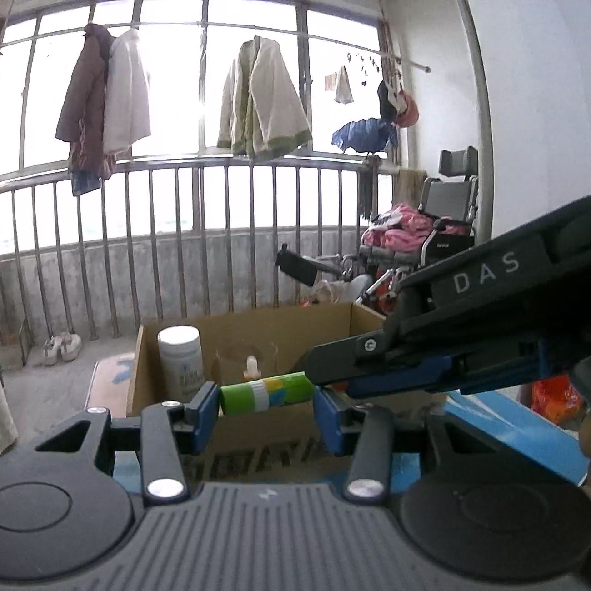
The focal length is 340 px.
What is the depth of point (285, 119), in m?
1.383
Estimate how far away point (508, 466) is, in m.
0.057
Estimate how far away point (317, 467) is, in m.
0.295
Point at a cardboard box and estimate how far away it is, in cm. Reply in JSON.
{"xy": [277, 444], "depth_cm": 26.9}
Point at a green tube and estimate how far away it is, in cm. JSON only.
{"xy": [292, 388], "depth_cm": 15.7}
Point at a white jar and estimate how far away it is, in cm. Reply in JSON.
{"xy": [181, 353], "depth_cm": 39.5}
